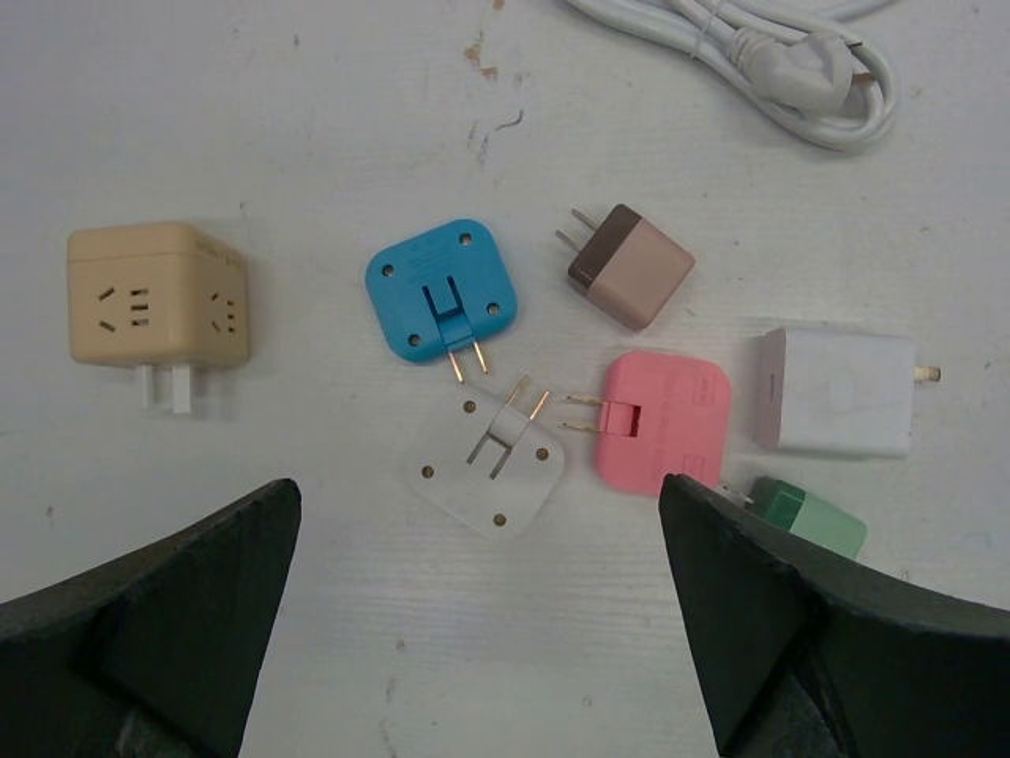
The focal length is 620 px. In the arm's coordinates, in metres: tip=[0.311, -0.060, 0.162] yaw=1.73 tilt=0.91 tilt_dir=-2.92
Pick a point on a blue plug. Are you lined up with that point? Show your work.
Blue plug: at (439, 285)
Going straight down, the gripper lands at: (517, 458)
Error right in the picture ≈ -0.037 m
Error up in the picture ≈ 0.081 m
Picture right, in the arm's axes = (cos(yaw), sin(yaw)) = (cos(1.73), sin(1.73)) = (-0.159, 0.987)
Picture up, in the arm's axes = (-sin(yaw), cos(yaw)) = (-0.987, -0.159)
Move = error right · picture right + error up · picture up = -0.037 · (-0.159, 0.987) + 0.081 · (-0.987, -0.159) = (-0.074, -0.049) m
Goal = tip + move = (0.311, -0.060) + (-0.074, -0.049) = (0.237, -0.109) m
Distance to move = √((-0.074)² + (-0.049)²) = 0.089 m
Lined up (within 0.02 m)? 0.089 ≥ 0.02, so no
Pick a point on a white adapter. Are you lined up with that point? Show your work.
White adapter: at (837, 390)
Going straight down, the gripper lands at: (517, 458)
Error right in the picture ≈ 0.136 m
Error up in the picture ≈ 0.030 m
Picture right, in the arm's axes = (cos(yaw), sin(yaw)) = (cos(1.73), sin(1.73)) = (-0.159, 0.987)
Picture up, in the arm's axes = (-sin(yaw), cos(yaw)) = (-0.987, -0.159)
Move = error right · picture right + error up · picture up = 0.136 · (-0.159, 0.987) + 0.030 · (-0.987, -0.159) = (-0.051, 0.129) m
Goal = tip + move = (0.311, -0.060) + (-0.051, 0.129) = (0.260, 0.069) m
Distance to move = √((-0.051)² + 0.129²) = 0.139 m
Lined up (within 0.02 m)? 0.139 ≥ 0.02, so no
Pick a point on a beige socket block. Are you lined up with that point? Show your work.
Beige socket block: at (160, 296)
Going straight down, the gripper lands at: (517, 458)
Error right in the picture ≈ -0.146 m
Error up in the picture ≈ 0.068 m
Picture right, in the arm's axes = (cos(yaw), sin(yaw)) = (cos(1.73), sin(1.73)) = (-0.159, 0.987)
Picture up, in the arm's axes = (-sin(yaw), cos(yaw)) = (-0.987, -0.159)
Move = error right · picture right + error up · picture up = -0.146 · (-0.159, 0.987) + 0.068 · (-0.987, -0.159) = (-0.044, -0.155) m
Goal = tip + move = (0.311, -0.060) + (-0.044, -0.155) = (0.267, -0.215) m
Distance to move = √((-0.044)² + (-0.155)²) = 0.161 m
Lined up (within 0.02 m)? 0.161 ≥ 0.02, so no
